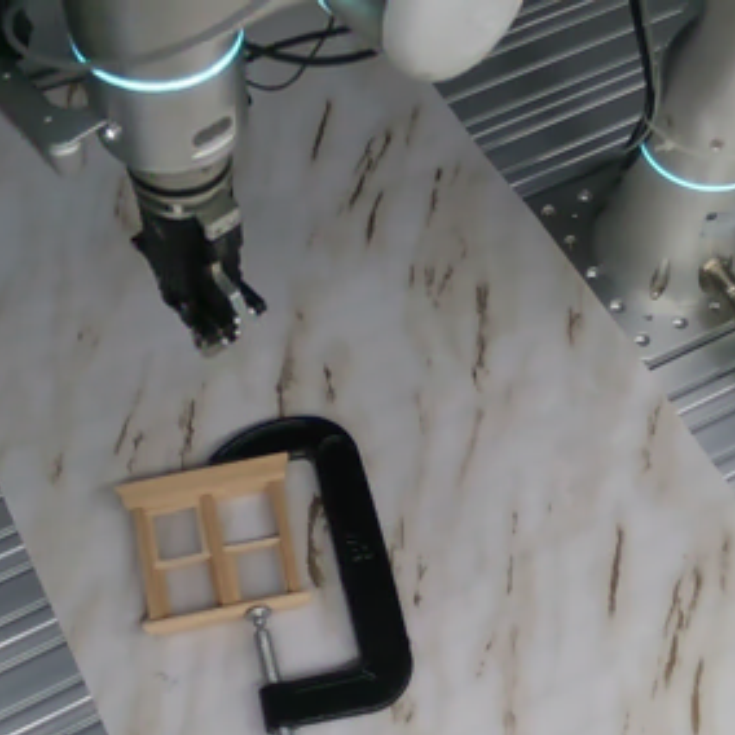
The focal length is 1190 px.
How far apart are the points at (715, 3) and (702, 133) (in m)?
0.12
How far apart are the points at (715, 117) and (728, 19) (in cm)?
9.8
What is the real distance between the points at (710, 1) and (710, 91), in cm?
7.9
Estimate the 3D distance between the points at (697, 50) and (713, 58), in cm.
1.7
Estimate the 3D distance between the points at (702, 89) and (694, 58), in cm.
2.6
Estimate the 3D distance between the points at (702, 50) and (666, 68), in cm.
5.5
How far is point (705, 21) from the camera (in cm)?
94.8
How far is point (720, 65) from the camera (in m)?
0.96
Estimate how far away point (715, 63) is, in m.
0.96
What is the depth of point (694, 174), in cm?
106.3
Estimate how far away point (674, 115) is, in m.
1.03
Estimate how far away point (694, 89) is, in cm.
99.2
